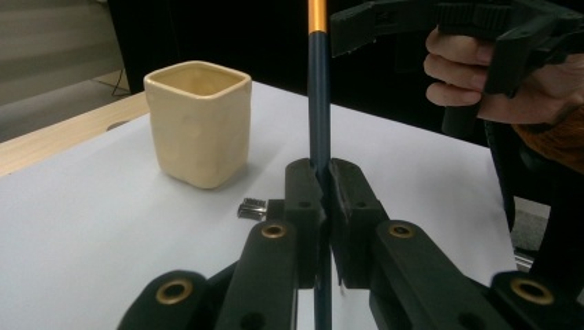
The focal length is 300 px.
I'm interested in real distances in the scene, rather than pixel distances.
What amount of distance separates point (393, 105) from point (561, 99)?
1.888ft

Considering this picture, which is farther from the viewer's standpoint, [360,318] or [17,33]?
[17,33]

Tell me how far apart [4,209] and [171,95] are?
0.608ft

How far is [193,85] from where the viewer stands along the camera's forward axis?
338mm

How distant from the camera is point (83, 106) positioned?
1726mm

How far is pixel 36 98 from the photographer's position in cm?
152.0

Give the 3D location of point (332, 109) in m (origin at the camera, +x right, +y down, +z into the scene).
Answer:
(0.072, -0.101, 0.539)

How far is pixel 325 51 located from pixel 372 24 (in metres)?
0.112

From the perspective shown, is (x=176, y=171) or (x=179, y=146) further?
(x=176, y=171)

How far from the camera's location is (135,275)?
0.768 feet

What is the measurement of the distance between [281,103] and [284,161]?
0.177 meters

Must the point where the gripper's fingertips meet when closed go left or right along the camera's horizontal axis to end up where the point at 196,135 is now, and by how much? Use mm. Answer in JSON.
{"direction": "left", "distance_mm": 99}

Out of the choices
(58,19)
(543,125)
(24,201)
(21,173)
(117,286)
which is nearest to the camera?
(117,286)

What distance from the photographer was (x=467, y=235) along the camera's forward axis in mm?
321

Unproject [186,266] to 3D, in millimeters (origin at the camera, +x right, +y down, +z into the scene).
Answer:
(-88, 84, 247)

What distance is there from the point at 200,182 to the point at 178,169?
0.088 ft

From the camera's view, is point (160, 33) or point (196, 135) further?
point (160, 33)

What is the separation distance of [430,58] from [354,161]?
0.208 m

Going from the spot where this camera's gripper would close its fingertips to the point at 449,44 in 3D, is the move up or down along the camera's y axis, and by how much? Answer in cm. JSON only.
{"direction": "up", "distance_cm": 8.6}

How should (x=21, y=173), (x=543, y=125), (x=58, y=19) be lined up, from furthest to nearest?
(x=58, y=19) > (x=21, y=173) > (x=543, y=125)

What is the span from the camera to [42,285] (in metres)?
0.219

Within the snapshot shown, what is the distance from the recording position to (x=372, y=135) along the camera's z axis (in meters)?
0.477

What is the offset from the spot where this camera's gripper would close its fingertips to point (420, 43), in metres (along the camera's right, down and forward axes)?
(0.079, -0.092, 0.092)

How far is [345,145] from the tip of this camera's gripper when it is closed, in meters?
0.337

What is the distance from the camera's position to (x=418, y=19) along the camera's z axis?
0.624ft

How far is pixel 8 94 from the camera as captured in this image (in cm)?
121.6

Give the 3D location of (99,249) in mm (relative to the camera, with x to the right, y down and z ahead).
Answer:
(-162, 71, 249)
